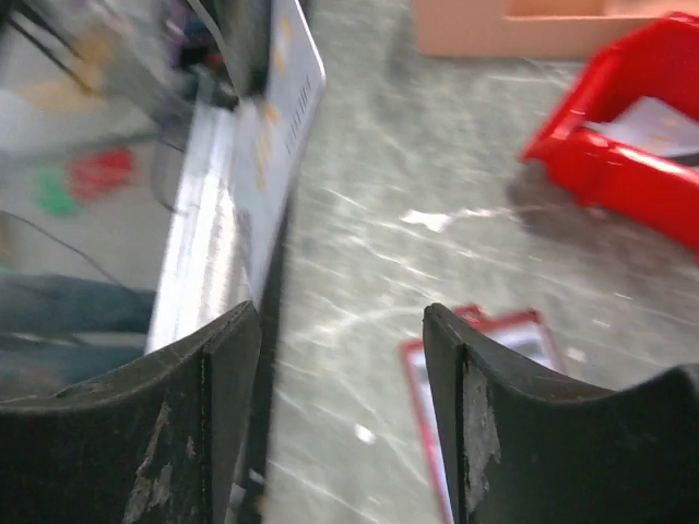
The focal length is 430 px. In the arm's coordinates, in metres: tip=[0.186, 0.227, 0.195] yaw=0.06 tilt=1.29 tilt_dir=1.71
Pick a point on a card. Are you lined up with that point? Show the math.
Card: at (280, 142)
Spot straight below the gripper: (418, 377)
Error right in the image: about 0.002 m
Error up in the image: about 0.020 m
Image right, in the arm's axes = (cos(yaw), sin(yaw)) = (cos(0.06), sin(0.06)) = (0.998, 0.060)
Image up, in the arm's axes = (-sin(yaw), cos(yaw)) = (-0.060, 0.998)
Move = error right * image right + error up * image up = 0.002 * (0.998, 0.060) + 0.020 * (-0.060, 0.998) = (0.001, 0.020) m
Goal = tip + move = (0.186, 0.227) + (0.001, 0.020) = (0.187, 0.247) m
Length of the move = sqrt(0.001^2 + 0.020^2) = 0.02002 m
Lined up (within 0.02 m)? 0.02002 >= 0.02, so no
